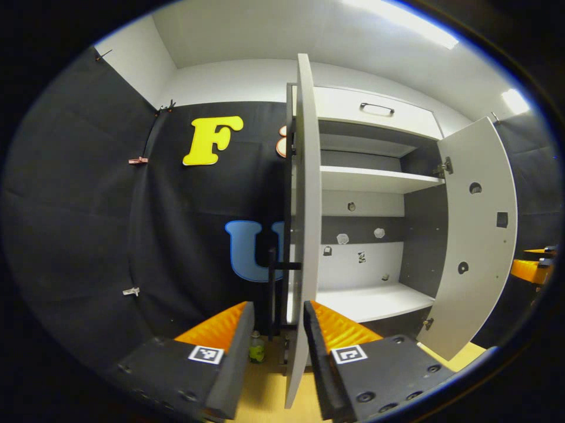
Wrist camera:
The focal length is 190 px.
Input: Tell which is farther away: the point at [196, 191] or the point at [330, 168].
A: the point at [196, 191] B: the point at [330, 168]
Output: A
Input: Tell which is farther away: the point at [255, 97] or the point at [372, 124].
A: the point at [372, 124] B: the point at [255, 97]
Output: B
Input: Tell which is farther away: the point at [351, 152] or the point at [322, 110].
A: the point at [351, 152] B: the point at [322, 110]
Output: A
Input: Can you measure the point at [255, 97] to the point at [322, 110]?
A: 0.22 m B: 1.23 m C: 0.70 m D: 0.39 m
Output: C
Input: How distant is the point at [396, 132] from the point at [196, 191]?
A: 1.32 m B: 0.83 m C: 0.53 m D: 0.33 m
Output: B
Input: How far off is the point at [396, 132] from whoever took this picture?
A: 2.12 m B: 0.98 m C: 0.46 m D: 0.21 m
Output: C
Input: What's the spatial distance between the point at [351, 152] and the point at [372, 124]?
A: 0.30 m B: 0.56 m
Output: A
